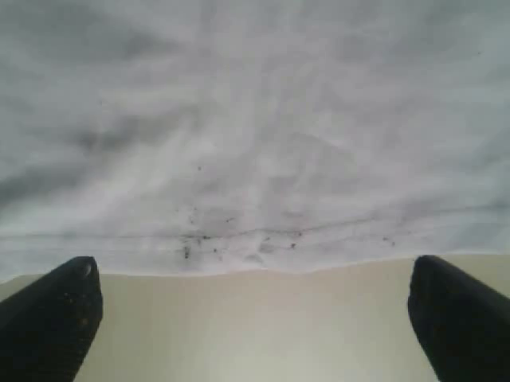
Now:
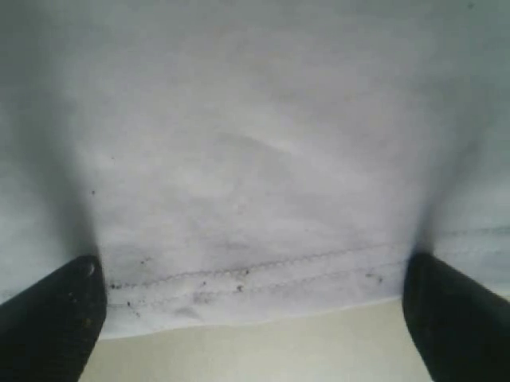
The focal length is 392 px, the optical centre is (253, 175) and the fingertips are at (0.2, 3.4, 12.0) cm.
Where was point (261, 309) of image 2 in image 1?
[307, 261]
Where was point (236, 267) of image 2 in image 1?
[292, 229]
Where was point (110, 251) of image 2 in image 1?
[205, 212]
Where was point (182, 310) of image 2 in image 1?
[251, 256]
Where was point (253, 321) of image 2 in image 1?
[300, 269]
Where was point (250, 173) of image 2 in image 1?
[311, 162]
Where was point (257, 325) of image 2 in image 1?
[303, 272]
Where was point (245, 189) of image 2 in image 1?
[306, 173]
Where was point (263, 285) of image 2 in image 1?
[310, 244]
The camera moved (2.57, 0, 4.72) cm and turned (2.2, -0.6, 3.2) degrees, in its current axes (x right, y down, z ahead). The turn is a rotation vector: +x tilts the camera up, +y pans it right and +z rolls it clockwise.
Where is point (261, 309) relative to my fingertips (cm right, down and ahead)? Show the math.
In image 1: (307, 261)
Lens distortion: small
With the camera's turn undone = (307, 261) rotated by (-2.2, 0.6, -3.2) degrees = (317, 274)
Parallax in x = 317 − 261 = 56 px
Pixels from centre = 317 − 253 = 64 px
Depth = (focal length × move right − pixels from centre × move ahead) / parallax = (392 × 2.57 − 64 × 4.72) / 56 = (1007.44 − 302.08) / 56 = 705.36 / 56 = 12.6 cm
Right of the camera = (x − centre x) × depth / focal length = (261 − 253) × 12.6 / 392 = 0.3 cm
Down from the camera = (y − centre y) × depth / focal length = (309 − 175) × 12.6 / 392 = 4.3 cm
From the fingertips = (right, down, depth) − fingertips = (0.3, 4.3, 12.6) − (0.2, 3.4, 12.0) = (0.1, 0.9, 0.6) cm
Between the fingers? maybe
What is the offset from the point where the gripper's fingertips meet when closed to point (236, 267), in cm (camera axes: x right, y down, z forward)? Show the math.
In image 1: (292, 229)
Lens distortion: small
With the camera's turn undone = (292, 229) rotated by (-2.2, 0.6, -3.2) degrees = (300, 242)
Parallax in x = 300 − 236 = 64 px
Pixels from centre = 300 − 253 = 47 px
Depth = (focal length × move right − pixels from centre × move ahead) / parallax = (392 × 2.57 − 47 × 4.72) / 64 = (1007.44 − 221.84) / 64 = 785.6 / 64 = 12.3 cm
Right of the camera = (x − centre x) × depth / focal length = (236 − 253) × 12.3 / 392 = -0.5 cm
Down from the camera = (y − centre y) × depth / focal length = (267 − 175) × 12.3 / 392 = 2.9 cm
From the fingertips = (right, down, depth) − fingertips = (-0.5, 2.9, 12.3) − (0.2, 3.4, 12.0) = (-0.7, -0.5, 0.3) cm
Between the fingers? yes
